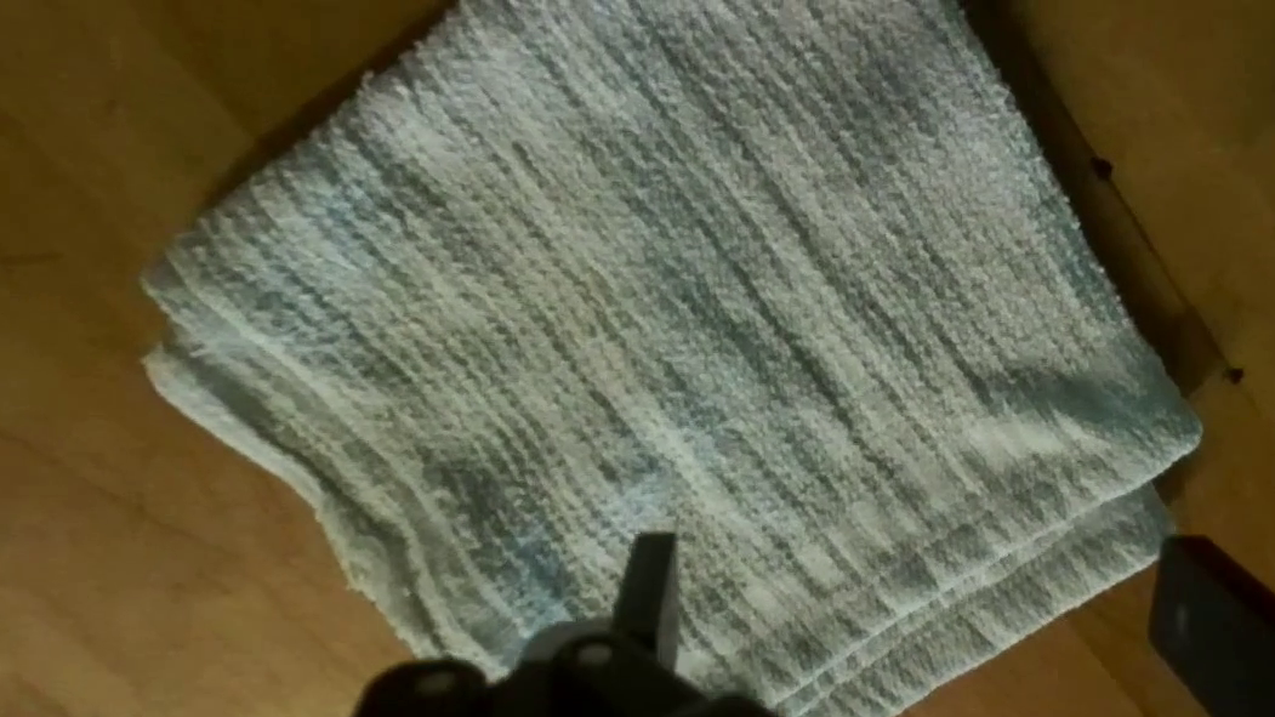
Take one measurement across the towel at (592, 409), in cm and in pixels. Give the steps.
Real size: about 20.2 cm
Endpoints: (341, 560), (1035, 144)
Apparent size = sqrt((1035 - 341)^2 + (560 - 144)^2) = 809 px
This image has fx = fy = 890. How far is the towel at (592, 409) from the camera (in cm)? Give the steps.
Distance = focal length * real size / apparent size = 890 * 20.2 / 809 = 22.2 cm
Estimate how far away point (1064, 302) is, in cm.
22.2
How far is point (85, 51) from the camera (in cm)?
19.9
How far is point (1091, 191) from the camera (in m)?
0.223
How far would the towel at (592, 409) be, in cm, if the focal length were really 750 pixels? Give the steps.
Distance = focal length * real size / apparent size = 750 * 20.2 / 809 = 18.7 cm
